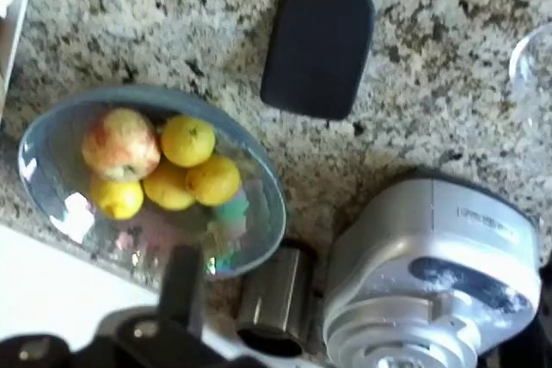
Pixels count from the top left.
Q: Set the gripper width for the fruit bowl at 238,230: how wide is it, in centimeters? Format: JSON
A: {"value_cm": 28.5}
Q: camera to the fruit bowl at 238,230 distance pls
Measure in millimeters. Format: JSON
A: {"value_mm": 742}
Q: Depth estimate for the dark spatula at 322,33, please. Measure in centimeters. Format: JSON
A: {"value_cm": 58.4}
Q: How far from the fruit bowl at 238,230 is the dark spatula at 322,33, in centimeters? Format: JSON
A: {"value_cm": 25.9}
